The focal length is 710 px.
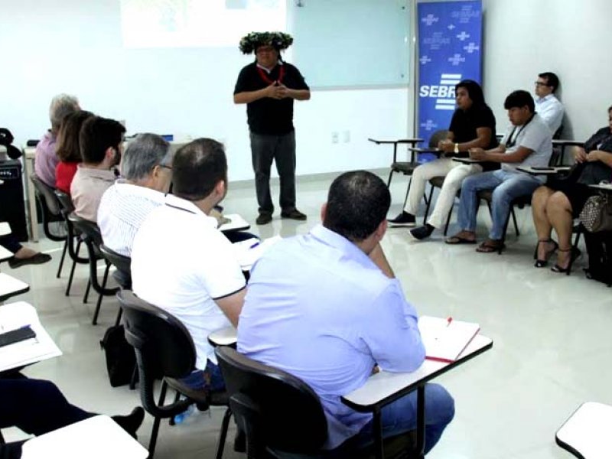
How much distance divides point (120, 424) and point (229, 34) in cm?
574

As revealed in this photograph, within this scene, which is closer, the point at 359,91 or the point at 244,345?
the point at 244,345

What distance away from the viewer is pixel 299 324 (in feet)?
6.11

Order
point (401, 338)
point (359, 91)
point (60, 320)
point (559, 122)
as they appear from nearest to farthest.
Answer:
point (401, 338)
point (60, 320)
point (559, 122)
point (359, 91)

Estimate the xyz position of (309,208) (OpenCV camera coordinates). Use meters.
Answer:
(0.03, -0.21, 7.07)

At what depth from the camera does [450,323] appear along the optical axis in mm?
2294

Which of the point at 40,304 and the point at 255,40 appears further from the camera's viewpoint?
the point at 255,40

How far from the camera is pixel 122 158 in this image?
362 centimetres

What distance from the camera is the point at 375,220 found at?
6.57 ft

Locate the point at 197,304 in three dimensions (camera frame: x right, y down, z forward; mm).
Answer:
(-362, 252, 2389)

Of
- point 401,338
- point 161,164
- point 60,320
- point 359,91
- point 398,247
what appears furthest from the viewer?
point 359,91

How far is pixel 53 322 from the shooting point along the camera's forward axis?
4180mm

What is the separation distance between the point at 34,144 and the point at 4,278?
3929mm

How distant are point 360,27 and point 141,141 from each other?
542 centimetres

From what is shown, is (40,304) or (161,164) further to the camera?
(40,304)

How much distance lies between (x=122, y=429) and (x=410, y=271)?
363cm

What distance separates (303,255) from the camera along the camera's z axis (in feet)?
6.25

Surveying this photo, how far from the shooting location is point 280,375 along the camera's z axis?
177cm

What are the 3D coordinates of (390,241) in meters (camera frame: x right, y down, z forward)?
(0.70, 0.10, 5.85)

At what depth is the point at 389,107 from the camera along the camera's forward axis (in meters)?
8.66

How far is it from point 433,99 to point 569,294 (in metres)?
4.25

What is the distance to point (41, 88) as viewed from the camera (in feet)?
22.2

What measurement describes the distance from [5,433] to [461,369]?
6.81 feet
